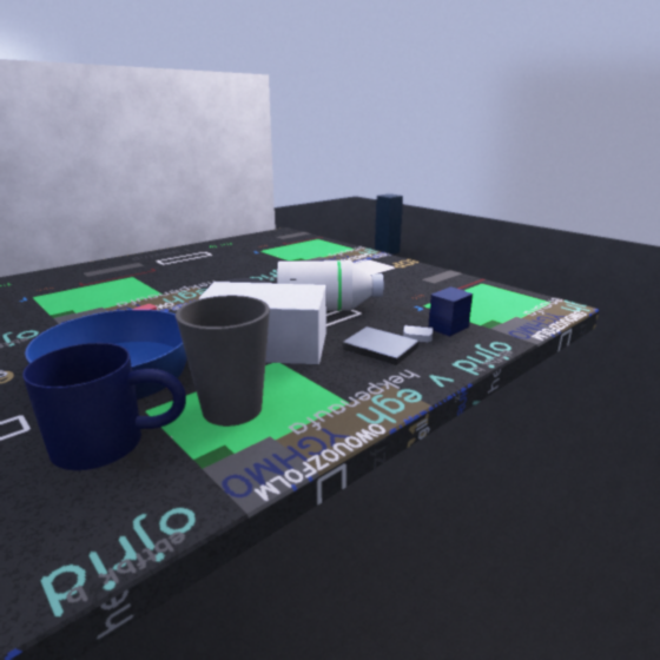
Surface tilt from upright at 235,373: 7°
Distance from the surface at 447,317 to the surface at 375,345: 4 inches
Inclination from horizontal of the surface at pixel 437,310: 90°
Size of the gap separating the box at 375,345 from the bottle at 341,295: 2 inches
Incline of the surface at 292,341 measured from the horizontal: 90°
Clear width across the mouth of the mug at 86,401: 3 inches
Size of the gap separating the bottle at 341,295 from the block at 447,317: 3 inches
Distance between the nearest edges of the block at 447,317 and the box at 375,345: 2 inches
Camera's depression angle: 24°
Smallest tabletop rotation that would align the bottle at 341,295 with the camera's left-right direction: 2°
